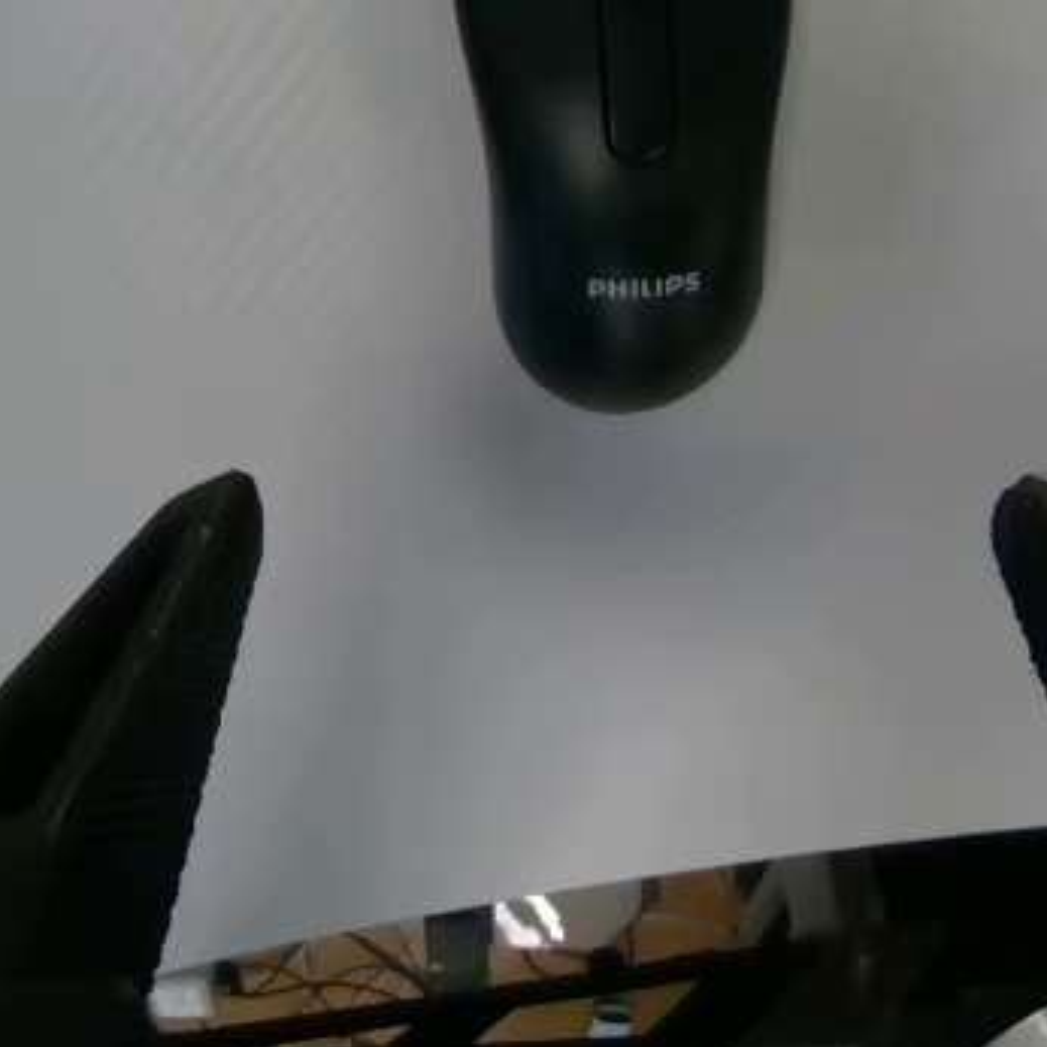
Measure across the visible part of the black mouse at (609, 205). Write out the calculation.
Real size ≈ 5.1 cm
Edge pixels: (494, 205), (767, 205)
Size in the image = 767 − 494 = 273 px
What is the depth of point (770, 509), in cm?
24.3
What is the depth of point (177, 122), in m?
0.19
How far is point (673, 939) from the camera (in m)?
0.34
